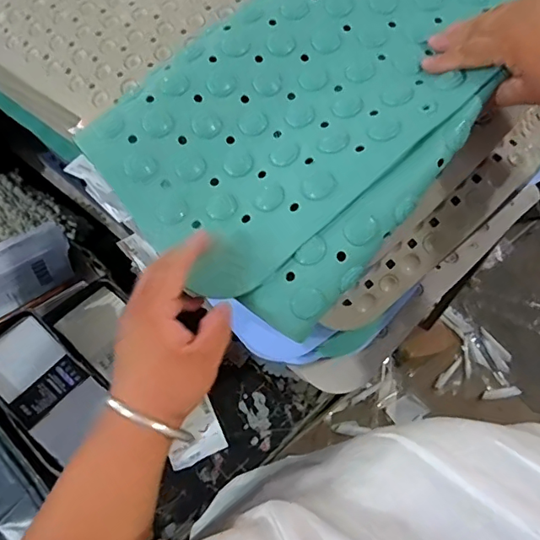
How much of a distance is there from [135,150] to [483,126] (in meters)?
0.331

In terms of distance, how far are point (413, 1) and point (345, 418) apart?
1.153m

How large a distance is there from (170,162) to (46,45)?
308 mm

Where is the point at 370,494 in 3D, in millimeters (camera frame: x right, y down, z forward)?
(52, 116, 253)

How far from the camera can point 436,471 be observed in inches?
9.61

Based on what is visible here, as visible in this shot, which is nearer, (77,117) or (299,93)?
(299,93)

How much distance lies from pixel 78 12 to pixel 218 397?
0.526 meters

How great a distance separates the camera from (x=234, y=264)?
413 mm

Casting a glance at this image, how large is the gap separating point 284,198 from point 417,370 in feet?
3.883

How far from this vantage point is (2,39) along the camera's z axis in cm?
63.9

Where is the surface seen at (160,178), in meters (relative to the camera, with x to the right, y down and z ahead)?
(-0.098, -0.082, 0.442)

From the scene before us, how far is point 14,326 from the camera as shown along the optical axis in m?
0.616

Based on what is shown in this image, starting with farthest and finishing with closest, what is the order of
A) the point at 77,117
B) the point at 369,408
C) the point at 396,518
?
the point at 369,408 → the point at 77,117 → the point at 396,518

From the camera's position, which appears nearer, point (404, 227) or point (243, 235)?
point (243, 235)

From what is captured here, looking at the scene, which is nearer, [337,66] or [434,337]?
[337,66]

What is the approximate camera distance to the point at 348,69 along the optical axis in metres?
0.469

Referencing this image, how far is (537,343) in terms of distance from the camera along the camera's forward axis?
153.4cm

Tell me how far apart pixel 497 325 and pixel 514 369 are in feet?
0.477

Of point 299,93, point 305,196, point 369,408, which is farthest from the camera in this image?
point 369,408

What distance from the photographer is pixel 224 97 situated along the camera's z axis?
466 millimetres

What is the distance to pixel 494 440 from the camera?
0.823ft

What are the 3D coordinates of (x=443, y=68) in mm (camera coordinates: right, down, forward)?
(151, -175, 436)

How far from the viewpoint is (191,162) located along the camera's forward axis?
44.8cm
